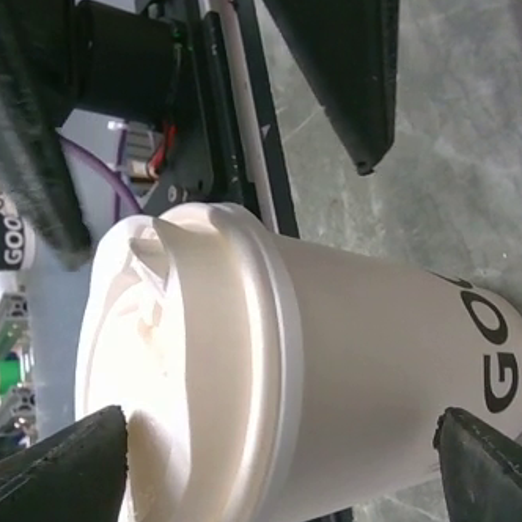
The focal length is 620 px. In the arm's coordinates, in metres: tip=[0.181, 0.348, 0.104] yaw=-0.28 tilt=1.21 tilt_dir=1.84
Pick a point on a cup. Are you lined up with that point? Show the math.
Cup: at (282, 371)
Where the gripper would land if lowered straight down: (283, 420)
Error right in the image ≈ 0.025 m
Error up in the image ≈ 0.011 m
Image right, in the arm's axes = (cos(yaw), sin(yaw)) = (cos(-0.28), sin(-0.28)) = (0.961, -0.276)
Image up, in the arm's axes = (-sin(yaw), cos(yaw)) = (0.276, 0.961)
Move = error right × image right + error up × image up = 0.025 × (0.961, -0.276) + 0.011 × (0.276, 0.961) = (0.027, 0.004) m
Target = tip + move = (0.181, 0.348) + (0.027, 0.004) = (0.208, 0.352) m
Length of the move = √(0.027² + 0.004²) = 0.027 m
Lined up (within 0.02 m)? 0.027 ≥ 0.02, so no
